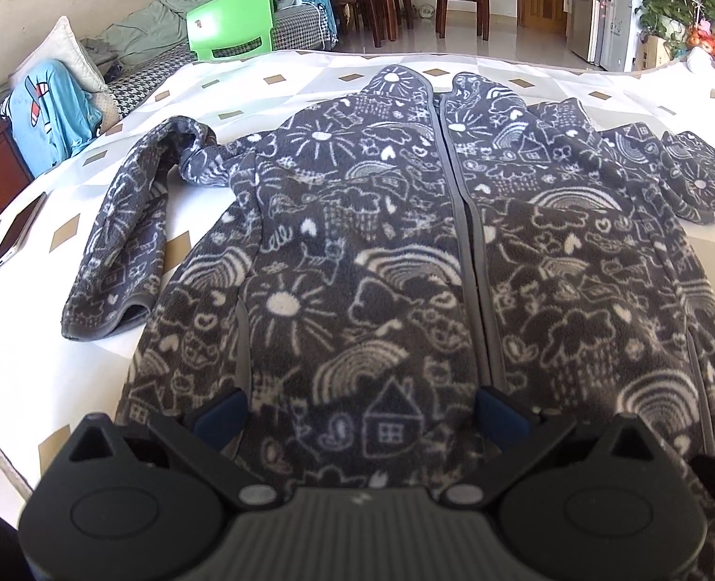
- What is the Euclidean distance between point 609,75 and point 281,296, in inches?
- ~35.9in.
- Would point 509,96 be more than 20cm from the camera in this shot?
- Yes.
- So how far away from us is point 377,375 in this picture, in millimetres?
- ~143mm.
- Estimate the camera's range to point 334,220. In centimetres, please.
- ~19.7cm.
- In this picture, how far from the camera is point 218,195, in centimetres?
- ~29.8cm.
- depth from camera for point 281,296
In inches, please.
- ~6.8in.
